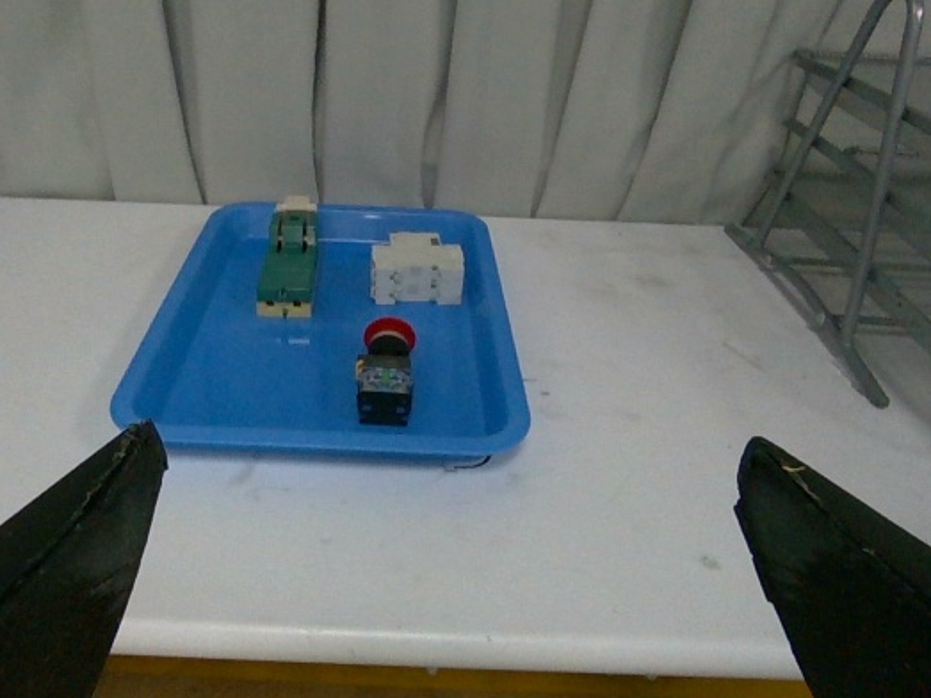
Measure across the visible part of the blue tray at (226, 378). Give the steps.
Actual size ~ 26.0 cm
Opposite edges: (154, 321), (511, 338)
Apparent size = sqrt((511 - 154)**2 + (338 - 321)**2) = 357 px
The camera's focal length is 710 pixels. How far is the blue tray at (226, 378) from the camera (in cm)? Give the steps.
Distance from the camera = focal length * actual size / apparent size = 710 * 26.0 / 357 = 51.7 cm
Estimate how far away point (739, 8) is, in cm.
60.8
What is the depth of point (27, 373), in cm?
51.3
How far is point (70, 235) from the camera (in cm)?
69.0
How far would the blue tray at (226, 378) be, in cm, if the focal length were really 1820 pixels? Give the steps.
Distance from the camera = focal length * actual size / apparent size = 1820 * 26.0 / 357 = 132.5 cm
